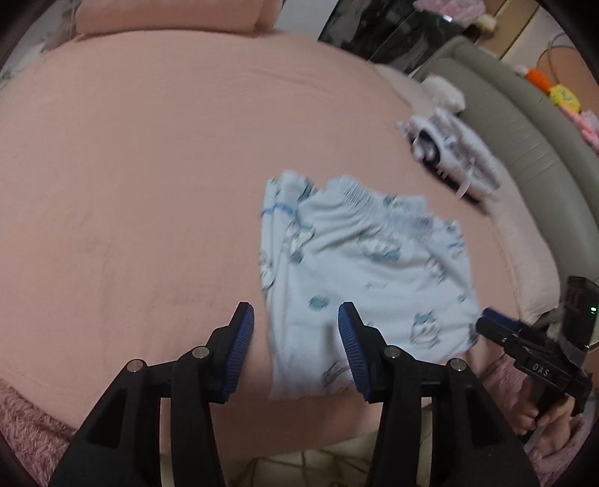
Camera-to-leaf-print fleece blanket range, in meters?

leaf-print fleece blanket not visible

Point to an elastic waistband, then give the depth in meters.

column 404, row 223, 0.191 m

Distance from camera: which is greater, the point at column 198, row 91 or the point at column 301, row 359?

the point at column 198, row 91

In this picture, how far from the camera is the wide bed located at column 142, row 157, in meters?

0.133 m

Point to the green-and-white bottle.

green-and-white bottle not found

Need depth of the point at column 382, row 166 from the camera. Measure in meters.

0.246 m

